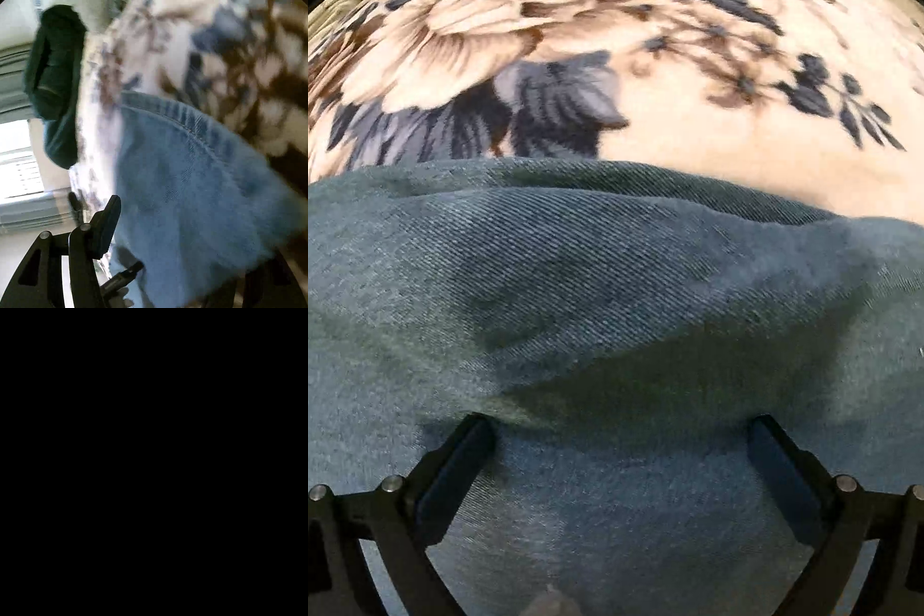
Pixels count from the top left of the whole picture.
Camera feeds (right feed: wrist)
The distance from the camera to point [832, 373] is 4 inches.
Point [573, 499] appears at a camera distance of 4 inches.
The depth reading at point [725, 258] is 3 inches.
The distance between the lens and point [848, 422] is 4 inches.
